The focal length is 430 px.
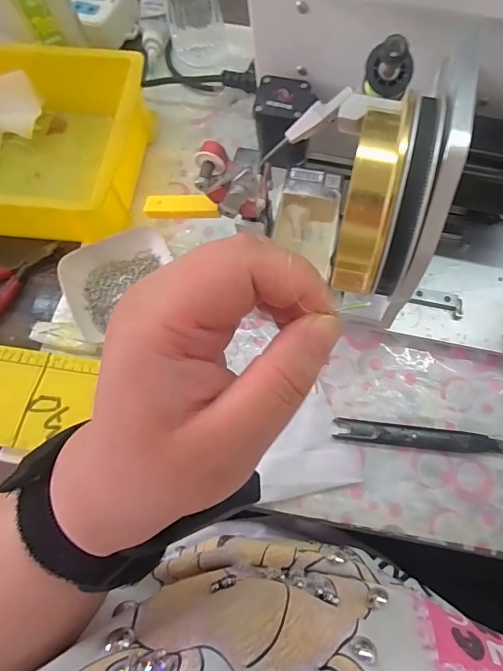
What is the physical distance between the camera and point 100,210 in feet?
1.274

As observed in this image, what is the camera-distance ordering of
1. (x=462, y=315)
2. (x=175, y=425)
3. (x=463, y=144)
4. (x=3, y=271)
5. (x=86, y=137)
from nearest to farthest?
(x=175, y=425)
(x=463, y=144)
(x=462, y=315)
(x=3, y=271)
(x=86, y=137)

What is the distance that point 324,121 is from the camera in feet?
0.839

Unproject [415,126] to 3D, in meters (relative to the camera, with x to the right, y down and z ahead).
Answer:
(0.082, -0.102, 0.203)

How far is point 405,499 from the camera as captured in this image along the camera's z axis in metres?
0.331

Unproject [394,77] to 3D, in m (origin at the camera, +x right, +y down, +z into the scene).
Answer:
(0.083, -0.146, 0.236)

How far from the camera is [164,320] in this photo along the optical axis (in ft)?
0.415

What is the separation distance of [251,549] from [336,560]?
6.3 centimetres

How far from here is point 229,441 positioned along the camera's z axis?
0.421 ft

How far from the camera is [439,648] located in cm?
20.0

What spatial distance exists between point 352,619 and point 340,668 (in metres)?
0.031

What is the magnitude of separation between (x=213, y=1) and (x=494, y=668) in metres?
0.613

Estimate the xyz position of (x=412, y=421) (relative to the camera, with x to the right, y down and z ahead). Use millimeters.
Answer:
(141, 74, 353)

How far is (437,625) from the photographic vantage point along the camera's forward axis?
217mm

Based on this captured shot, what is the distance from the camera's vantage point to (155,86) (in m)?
0.505

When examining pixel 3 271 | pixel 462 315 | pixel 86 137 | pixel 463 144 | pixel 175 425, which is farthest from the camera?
pixel 86 137

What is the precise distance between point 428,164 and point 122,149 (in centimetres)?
29.2

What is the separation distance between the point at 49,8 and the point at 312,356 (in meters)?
0.462

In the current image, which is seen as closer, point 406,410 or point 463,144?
point 463,144

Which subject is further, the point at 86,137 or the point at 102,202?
the point at 86,137

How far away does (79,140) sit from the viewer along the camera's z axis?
1.633ft

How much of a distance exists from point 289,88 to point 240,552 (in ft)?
1.168

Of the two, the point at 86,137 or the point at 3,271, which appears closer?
the point at 3,271
